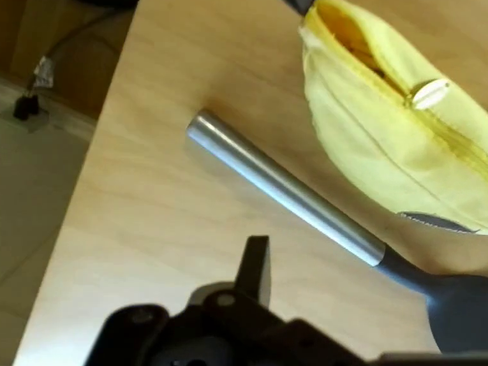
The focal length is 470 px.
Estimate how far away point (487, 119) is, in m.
0.280
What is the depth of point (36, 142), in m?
1.029
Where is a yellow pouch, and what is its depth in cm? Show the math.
Pixel: (416, 144)
Endpoints: (350, 180), (444, 75)
Span in pixels = sqrt((444 - 350)^2 + (180 - 75)^2) = 141 px
True span ≈ 8.2 cm
Depth = focal length * true span / span in pixels = 470 * 8.2 / 141 = 27.3 cm
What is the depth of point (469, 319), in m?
0.361
